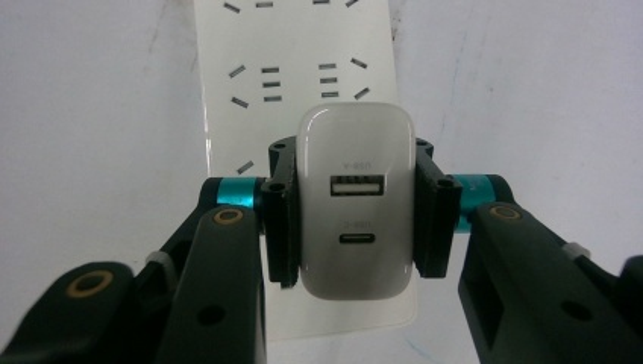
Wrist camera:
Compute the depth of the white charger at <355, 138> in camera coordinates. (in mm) About 92 millimeters.
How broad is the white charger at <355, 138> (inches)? About 1.3 inches.
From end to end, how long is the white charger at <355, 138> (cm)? About 5.7 centimeters.
